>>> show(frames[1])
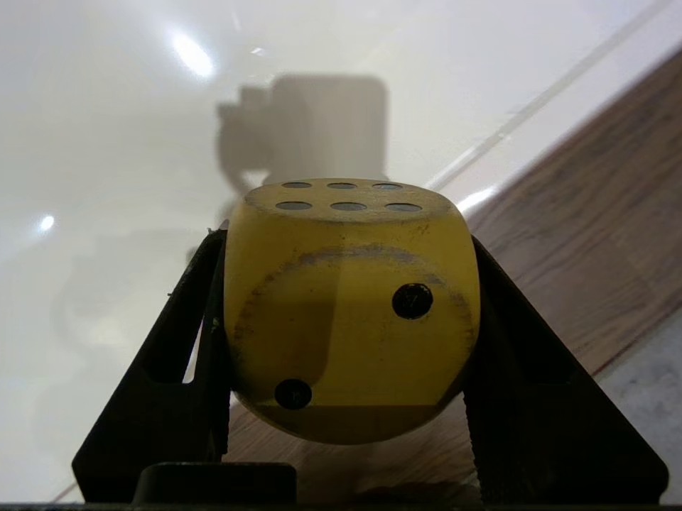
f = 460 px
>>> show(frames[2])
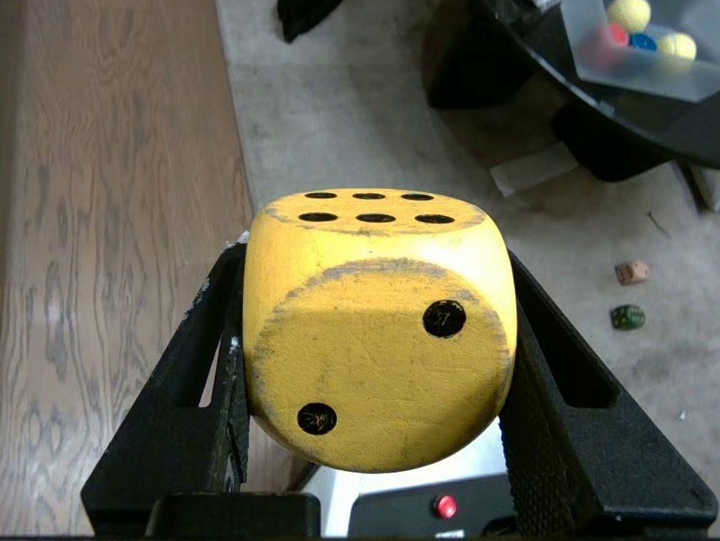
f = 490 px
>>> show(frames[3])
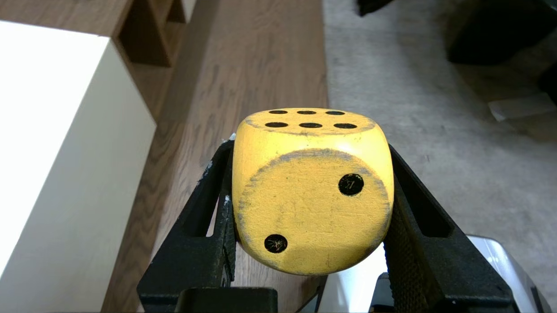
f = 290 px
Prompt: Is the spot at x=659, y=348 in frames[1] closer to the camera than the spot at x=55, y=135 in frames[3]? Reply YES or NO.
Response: NO

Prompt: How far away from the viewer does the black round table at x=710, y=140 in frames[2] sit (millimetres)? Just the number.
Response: 817

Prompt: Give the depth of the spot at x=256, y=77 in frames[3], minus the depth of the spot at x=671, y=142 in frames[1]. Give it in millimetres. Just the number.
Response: 346

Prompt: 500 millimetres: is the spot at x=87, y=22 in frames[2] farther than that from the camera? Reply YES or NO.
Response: YES

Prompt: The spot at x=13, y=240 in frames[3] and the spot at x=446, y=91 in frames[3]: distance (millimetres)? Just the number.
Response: 1184

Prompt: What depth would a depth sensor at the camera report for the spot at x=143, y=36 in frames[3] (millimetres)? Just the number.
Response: 707

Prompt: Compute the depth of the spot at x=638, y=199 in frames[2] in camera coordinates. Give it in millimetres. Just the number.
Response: 1337

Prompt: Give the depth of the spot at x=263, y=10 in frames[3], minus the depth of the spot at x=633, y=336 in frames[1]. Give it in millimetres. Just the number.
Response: 411

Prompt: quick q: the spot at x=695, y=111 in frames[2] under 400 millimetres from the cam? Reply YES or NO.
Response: NO

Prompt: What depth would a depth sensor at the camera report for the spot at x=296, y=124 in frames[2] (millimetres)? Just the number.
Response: 1082

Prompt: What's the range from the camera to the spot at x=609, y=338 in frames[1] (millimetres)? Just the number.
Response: 692

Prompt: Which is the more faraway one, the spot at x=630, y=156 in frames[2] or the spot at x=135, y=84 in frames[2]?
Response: spot at x=630, y=156 in frames[2]

